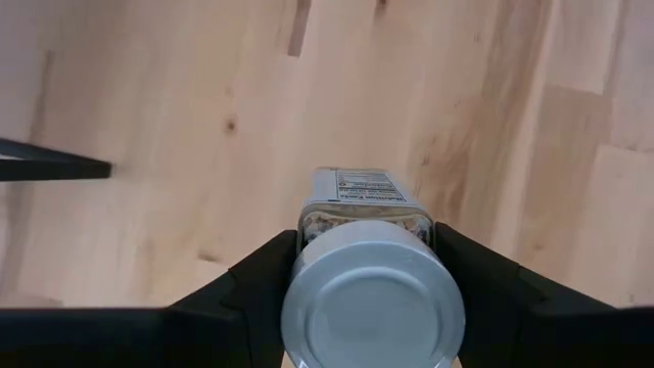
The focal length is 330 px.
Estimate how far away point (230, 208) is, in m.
0.237
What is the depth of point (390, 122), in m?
0.240
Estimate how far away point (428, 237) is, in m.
0.095
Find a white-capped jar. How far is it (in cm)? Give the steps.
Pixel: (368, 271)
Edge pixels: (292, 267), (446, 267)
Span in the image = 446 - 292 = 154 px
Real span: about 3.5 cm
Depth = focal length * real span / span in the image = 330 * 3.5 / 154 = 7.5 cm
